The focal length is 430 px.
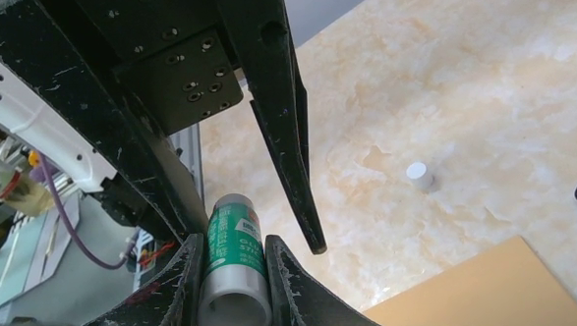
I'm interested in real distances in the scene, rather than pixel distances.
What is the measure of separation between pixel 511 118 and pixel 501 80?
56mm

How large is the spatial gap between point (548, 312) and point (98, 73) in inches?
13.13

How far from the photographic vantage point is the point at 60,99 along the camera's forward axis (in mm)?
126

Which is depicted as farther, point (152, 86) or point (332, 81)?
point (332, 81)

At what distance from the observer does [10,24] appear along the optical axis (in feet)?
0.35

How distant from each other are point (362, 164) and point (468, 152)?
11.3cm

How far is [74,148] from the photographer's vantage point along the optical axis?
0.46 metres

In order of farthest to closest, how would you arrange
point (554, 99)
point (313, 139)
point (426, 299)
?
point (313, 139) → point (554, 99) → point (426, 299)

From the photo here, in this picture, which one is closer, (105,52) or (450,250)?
(105,52)

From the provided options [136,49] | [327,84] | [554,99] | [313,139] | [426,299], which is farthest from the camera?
[327,84]

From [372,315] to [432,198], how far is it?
12.7 centimetres

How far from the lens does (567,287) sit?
31.7 cm

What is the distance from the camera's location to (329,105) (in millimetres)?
598

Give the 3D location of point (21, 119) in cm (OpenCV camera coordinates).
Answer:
(-27.9, -4.6, 42.0)

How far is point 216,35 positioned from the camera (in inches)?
6.02

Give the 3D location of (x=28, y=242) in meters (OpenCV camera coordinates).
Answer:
(-0.561, 0.170, 0.860)

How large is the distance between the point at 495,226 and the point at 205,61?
1.013 ft

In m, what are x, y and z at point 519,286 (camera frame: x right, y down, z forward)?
(0.174, 0.094, 0.332)

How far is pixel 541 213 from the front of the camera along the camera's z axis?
1.179 ft

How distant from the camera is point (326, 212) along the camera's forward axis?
0.48 metres

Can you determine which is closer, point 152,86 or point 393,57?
point 152,86

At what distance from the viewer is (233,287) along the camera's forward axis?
9.7 cm

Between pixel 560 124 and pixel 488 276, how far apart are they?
158mm
